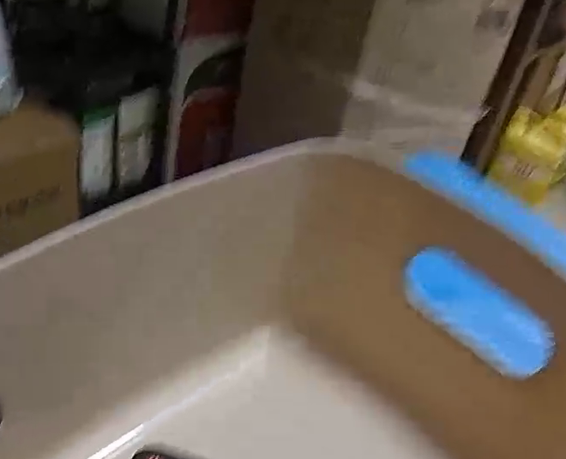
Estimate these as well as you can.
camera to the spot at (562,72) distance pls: Seen from the camera, the spot at (562,72) lies at a depth of 144.9 centimetres.
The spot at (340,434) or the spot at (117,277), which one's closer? Of the spot at (117,277) and the spot at (340,434), the shallower in depth is the spot at (117,277).
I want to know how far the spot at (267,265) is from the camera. The scene depth at the spot at (267,265) is 31.6 centimetres.
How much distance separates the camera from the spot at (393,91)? The camera sees the spot at (393,91) at a depth of 97.4 centimetres.
